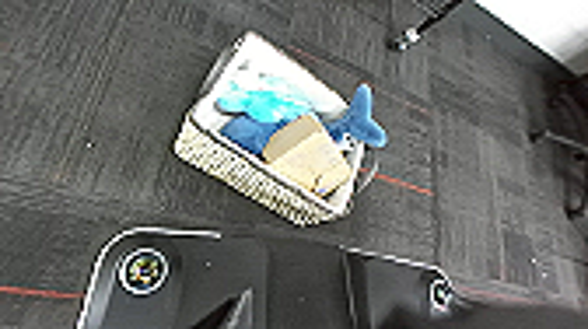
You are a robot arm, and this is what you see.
Q1. Give your best guess for how wide the brown box at pixel (x=309, y=155) is.
A1. 0.12 m

Q2. how long is the brown box at pixel (x=309, y=155)
A2. 0.20 m

Q3. How far back from the lens is the basket at pixel (x=236, y=173)?
A3. 0.68 m

Q4. What depth would a depth sensor at the camera report for the blue plush toy at pixel (x=358, y=117)?
A4. 0.74 m

Q5. What's the depth of the brown box at pixel (x=309, y=155) in this frame?
A5. 0.66 m

Q6. I'd like to know the distance between the basket at pixel (x=236, y=173) and the brown box at pixel (x=309, y=155).
A6. 0.16 m

